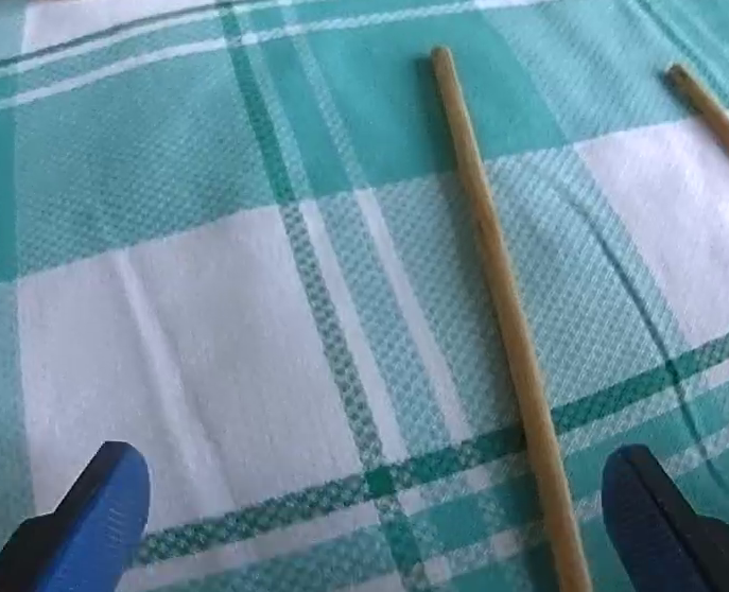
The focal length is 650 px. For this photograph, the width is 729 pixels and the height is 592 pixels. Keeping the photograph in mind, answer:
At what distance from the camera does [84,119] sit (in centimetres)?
18.9

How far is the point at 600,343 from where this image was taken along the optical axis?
0.16m

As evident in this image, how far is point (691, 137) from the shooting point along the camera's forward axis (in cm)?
20.4

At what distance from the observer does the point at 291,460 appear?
14.2 cm

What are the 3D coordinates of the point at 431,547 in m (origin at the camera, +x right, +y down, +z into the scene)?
(0.014, 0.055, 0.135)

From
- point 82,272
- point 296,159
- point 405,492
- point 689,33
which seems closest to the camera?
point 405,492

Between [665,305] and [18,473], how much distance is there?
173mm

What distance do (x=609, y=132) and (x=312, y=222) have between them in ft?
0.34

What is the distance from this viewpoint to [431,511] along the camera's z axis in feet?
0.46

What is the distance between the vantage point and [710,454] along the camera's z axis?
0.15m

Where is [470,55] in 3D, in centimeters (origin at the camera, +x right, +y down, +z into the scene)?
(3.6, -8.2, 21.3)

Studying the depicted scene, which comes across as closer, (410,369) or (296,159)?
(410,369)

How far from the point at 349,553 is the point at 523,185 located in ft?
0.37

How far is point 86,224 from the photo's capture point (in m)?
0.17

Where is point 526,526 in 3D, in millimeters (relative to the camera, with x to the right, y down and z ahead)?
(36, 52, 139)

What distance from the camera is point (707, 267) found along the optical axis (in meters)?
0.18

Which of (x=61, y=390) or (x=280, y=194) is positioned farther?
(x=280, y=194)

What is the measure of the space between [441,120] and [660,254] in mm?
78

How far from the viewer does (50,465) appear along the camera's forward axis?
0.451 ft

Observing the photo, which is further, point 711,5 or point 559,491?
point 711,5

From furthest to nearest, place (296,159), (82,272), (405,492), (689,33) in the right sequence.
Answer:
(689,33) > (296,159) > (82,272) > (405,492)

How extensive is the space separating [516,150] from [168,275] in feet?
0.36

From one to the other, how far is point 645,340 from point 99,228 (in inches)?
5.96
